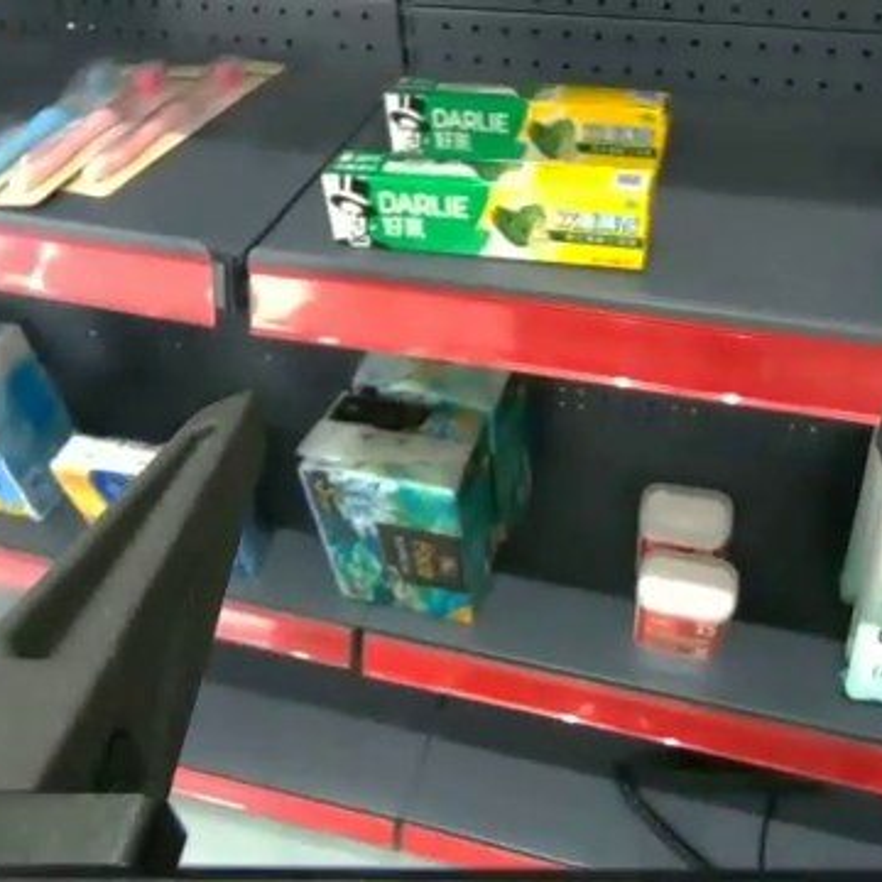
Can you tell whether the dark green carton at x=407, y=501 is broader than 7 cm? yes
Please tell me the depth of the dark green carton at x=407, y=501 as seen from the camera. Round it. 61 cm
